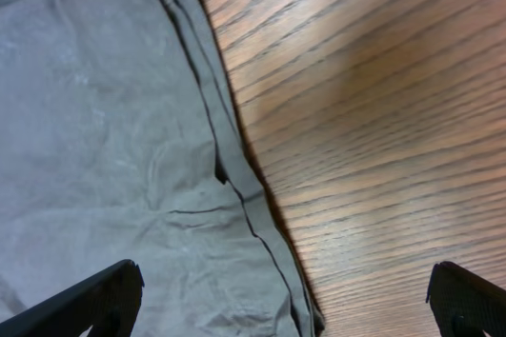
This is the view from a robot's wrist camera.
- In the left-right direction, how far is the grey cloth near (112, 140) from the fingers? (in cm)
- Left: 11.2 cm
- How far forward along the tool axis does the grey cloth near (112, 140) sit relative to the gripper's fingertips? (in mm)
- 114 mm
